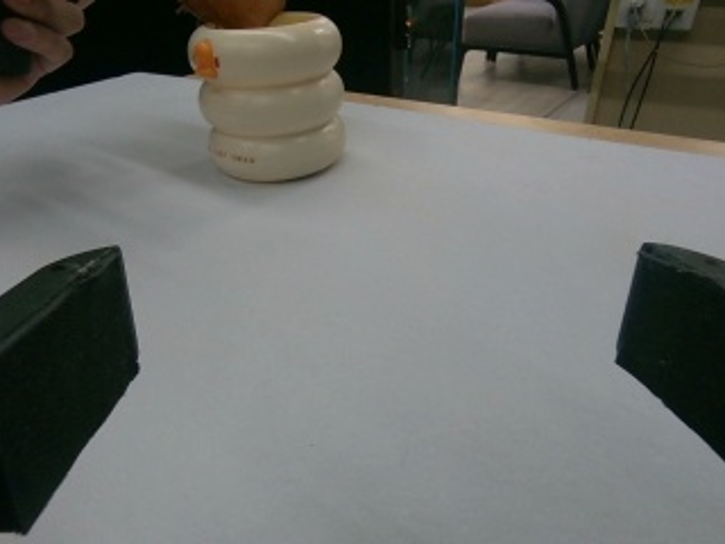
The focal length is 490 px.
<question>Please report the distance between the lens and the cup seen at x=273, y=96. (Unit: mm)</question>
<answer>about 313 millimeters</answer>
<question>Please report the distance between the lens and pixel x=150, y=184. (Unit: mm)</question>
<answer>about 355 millimeters</answer>
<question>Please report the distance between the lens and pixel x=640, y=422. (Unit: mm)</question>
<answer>about 172 millimeters</answer>
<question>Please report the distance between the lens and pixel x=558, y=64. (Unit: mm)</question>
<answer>about 3764 millimeters</answer>
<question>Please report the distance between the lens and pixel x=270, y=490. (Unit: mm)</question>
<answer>about 153 millimeters</answer>
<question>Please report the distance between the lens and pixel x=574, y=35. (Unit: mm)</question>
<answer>about 3134 millimeters</answer>
